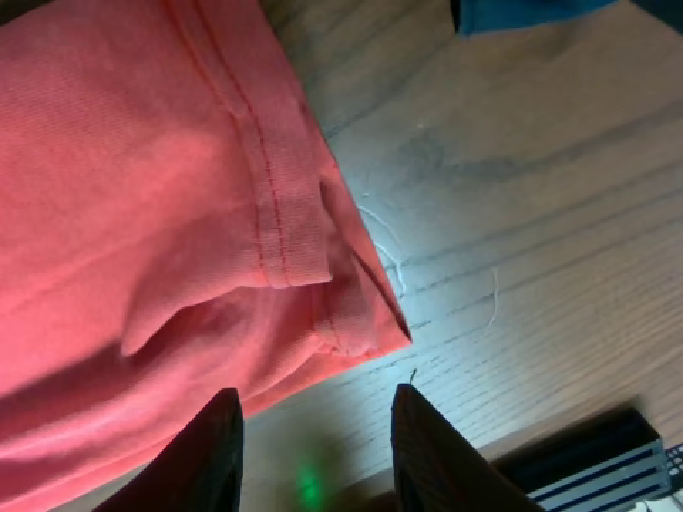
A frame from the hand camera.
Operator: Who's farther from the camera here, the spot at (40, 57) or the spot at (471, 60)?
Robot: spot at (471, 60)
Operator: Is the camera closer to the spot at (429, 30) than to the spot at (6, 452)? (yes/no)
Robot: yes
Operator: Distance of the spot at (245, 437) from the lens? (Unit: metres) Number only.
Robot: 0.219
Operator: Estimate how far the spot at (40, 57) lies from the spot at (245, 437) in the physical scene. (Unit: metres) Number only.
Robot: 0.176
